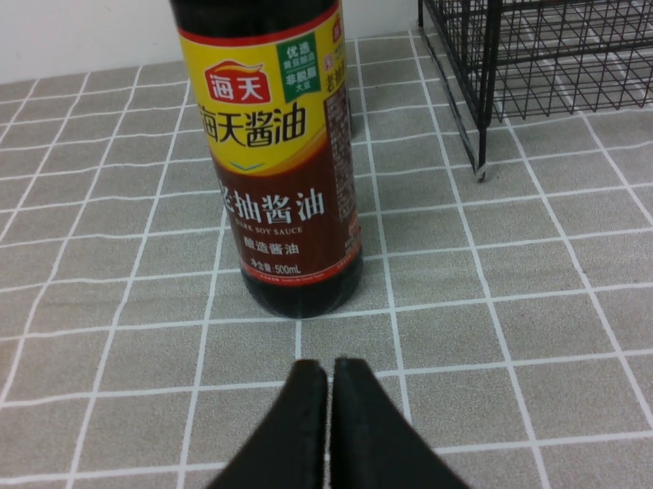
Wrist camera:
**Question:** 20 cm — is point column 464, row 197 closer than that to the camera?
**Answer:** Nope.

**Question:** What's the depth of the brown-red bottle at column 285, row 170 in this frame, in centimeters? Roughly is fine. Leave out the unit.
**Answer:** 25

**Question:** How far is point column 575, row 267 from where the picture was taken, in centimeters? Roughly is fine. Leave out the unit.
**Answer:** 32

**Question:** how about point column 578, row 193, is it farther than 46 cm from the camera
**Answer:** Nope.

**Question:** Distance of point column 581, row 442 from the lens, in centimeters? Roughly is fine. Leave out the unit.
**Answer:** 25

